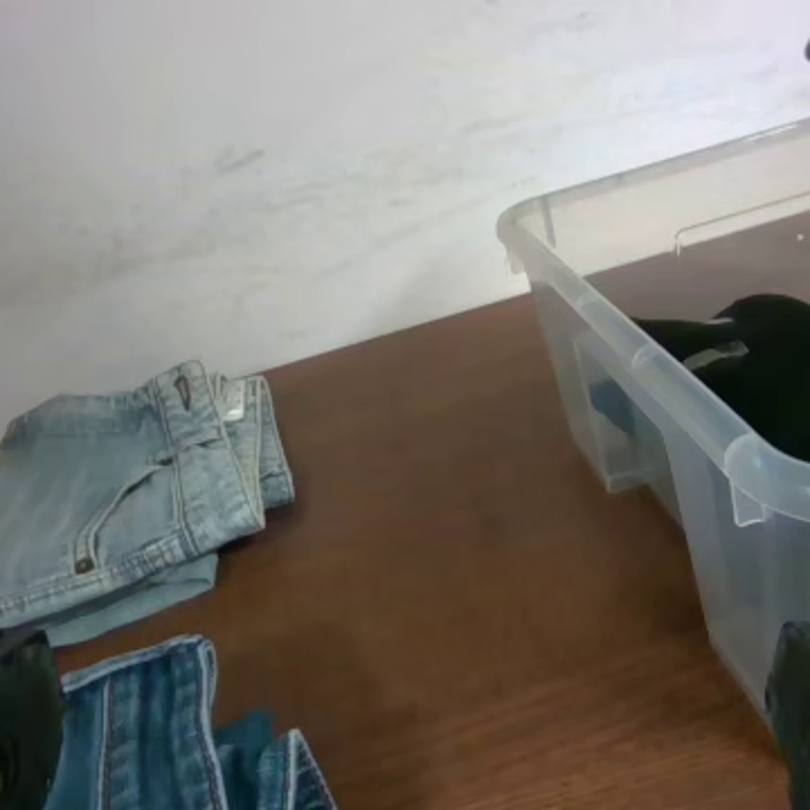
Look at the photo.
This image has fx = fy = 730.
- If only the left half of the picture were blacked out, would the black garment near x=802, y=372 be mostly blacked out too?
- No.
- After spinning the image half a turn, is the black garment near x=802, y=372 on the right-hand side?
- No.
